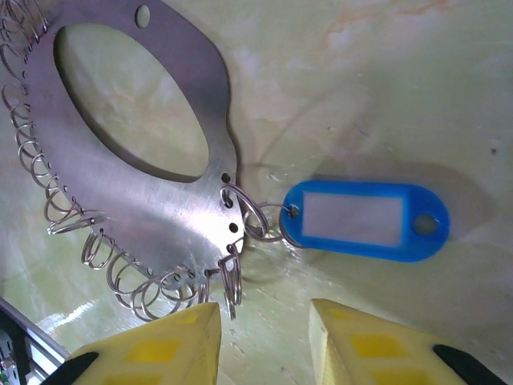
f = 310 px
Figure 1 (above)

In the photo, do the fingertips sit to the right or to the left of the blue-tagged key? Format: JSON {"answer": "left"}
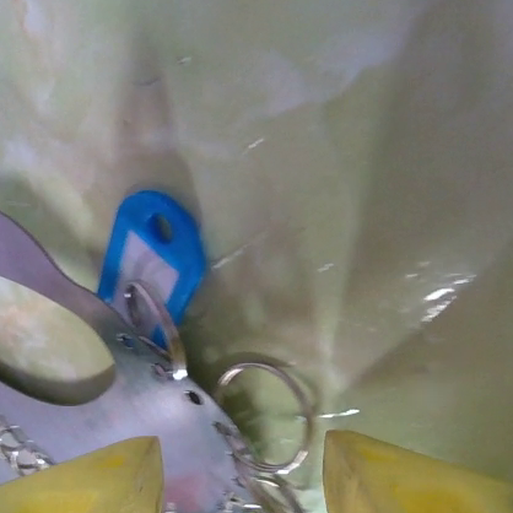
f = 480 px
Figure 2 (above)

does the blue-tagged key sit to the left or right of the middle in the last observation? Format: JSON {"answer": "left"}
